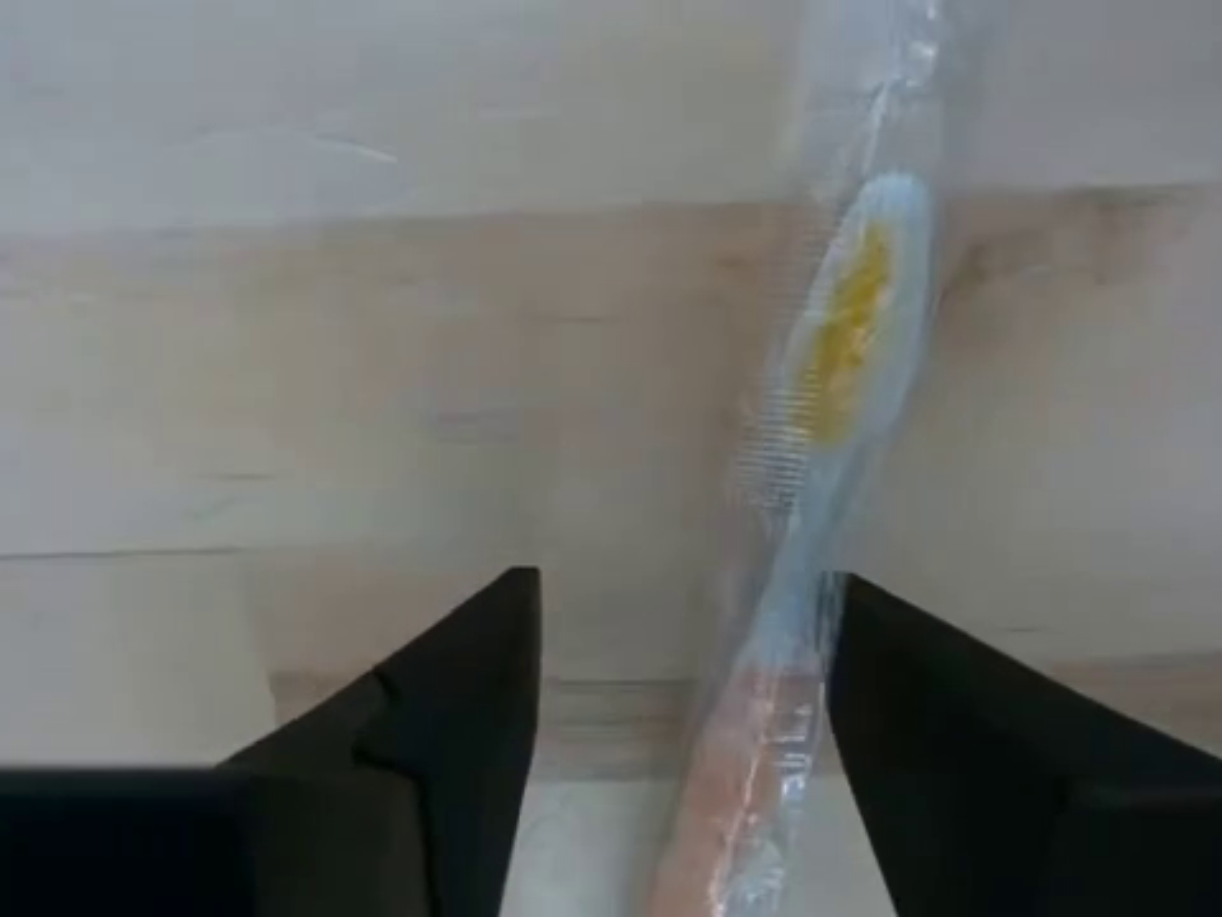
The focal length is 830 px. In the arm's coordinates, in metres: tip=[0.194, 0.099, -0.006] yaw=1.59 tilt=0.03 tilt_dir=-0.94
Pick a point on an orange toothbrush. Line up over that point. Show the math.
Orange toothbrush: at (821, 510)
Going straight down, the gripper lands at: (678, 572)
Error right in the picture ≈ 0.019 m
Error up in the picture ≈ 0.011 m
Picture right, in the arm's axes = (cos(yaw), sin(yaw)) = (cos(1.59), sin(1.59)) = (-0.019, 1.000)
Picture up, in the arm's axes = (-sin(yaw), cos(yaw)) = (-1.000, -0.019)
Move = error right × picture right + error up × picture up = 0.019 × (-0.019, 1.000) + 0.011 × (-1.000, -0.019) = (-0.011, 0.019) m
New position = tip + move = (0.194, 0.099) + (-0.011, 0.019) = (0.183, 0.118) m
Length of the move = √((-0.011)² + 0.019²) = 0.022 m
Lined up before the move (within 0.02 m)? 0.022 ≥ 0.02, so no
